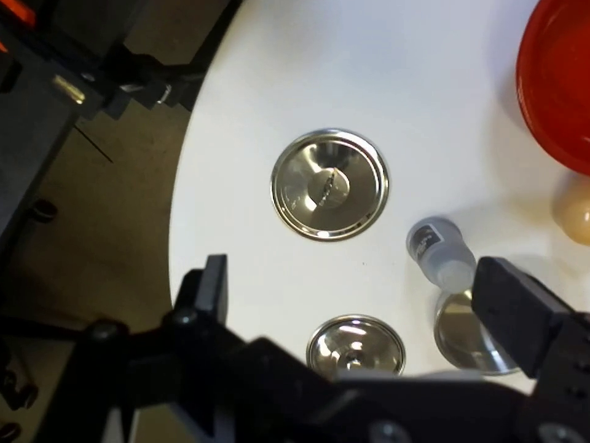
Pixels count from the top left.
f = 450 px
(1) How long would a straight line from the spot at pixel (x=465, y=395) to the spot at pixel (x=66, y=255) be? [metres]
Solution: The distance is about 1.475 m.
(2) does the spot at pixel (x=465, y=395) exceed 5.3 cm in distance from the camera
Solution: yep
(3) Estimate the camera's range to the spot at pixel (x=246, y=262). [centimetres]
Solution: Close to 42.3 cm.
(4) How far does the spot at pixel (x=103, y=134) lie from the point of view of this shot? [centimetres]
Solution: Around 123.1 cm.
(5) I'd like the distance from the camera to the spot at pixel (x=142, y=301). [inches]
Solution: Somewhere near 55.0 in.
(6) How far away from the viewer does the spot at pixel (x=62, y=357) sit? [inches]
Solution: The camera is 58.6 in from the spot at pixel (x=62, y=357).
